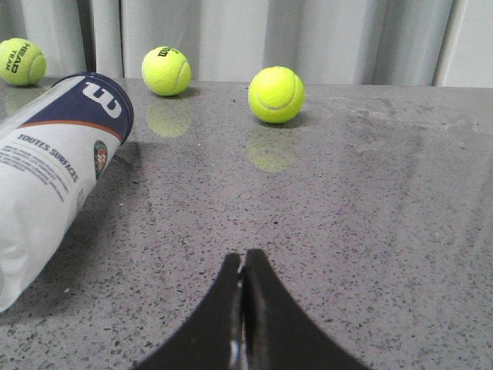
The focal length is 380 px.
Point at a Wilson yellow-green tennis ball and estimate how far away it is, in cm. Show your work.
Pixel: (276, 90)
Endpoints: (276, 66), (276, 122)
Size in pixels = 122 - 66 = 56 px
True size: about 6.4 cm
Distance from the camera = focal length * true size / size in pixels = 380 * 6.4 / 56 = 43.4 cm
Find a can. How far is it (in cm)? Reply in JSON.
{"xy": [60, 142], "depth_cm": 23.8}
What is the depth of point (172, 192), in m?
0.305
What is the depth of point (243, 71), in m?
0.641
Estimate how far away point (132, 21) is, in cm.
58.9
